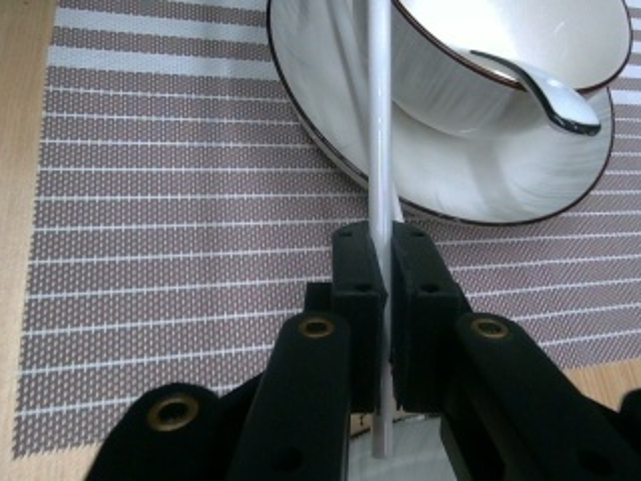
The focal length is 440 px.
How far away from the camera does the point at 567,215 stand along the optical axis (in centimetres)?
22.6

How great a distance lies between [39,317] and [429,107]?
0.16 metres

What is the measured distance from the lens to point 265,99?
0.683 feet

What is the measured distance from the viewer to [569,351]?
0.20 m

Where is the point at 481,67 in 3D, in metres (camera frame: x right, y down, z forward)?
(0.054, -0.058, 0.143)

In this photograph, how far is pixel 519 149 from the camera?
0.22 m

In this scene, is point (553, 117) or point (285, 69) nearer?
point (553, 117)

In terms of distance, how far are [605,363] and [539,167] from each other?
9.9 cm

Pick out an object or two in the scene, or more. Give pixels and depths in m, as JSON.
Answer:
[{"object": "metal spoon", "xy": [551, 97], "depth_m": 0.124}, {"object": "thin white chopstick", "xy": [379, 119], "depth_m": 0.095}, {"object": "bowl", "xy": [511, 41], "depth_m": 0.208}, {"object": "plate", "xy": [471, 171], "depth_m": 0.211}]

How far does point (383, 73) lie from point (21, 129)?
155 mm

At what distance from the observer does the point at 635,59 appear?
0.961 feet

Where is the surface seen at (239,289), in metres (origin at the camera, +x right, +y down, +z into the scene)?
(-0.032, 0.019, 0.172)

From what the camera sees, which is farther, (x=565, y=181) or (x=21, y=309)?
(x=565, y=181)

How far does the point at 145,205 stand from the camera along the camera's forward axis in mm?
176

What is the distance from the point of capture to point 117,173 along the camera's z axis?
178 mm

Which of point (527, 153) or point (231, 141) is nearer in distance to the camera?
point (231, 141)

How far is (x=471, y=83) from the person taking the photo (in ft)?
0.48

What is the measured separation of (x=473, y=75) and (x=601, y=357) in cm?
14.7
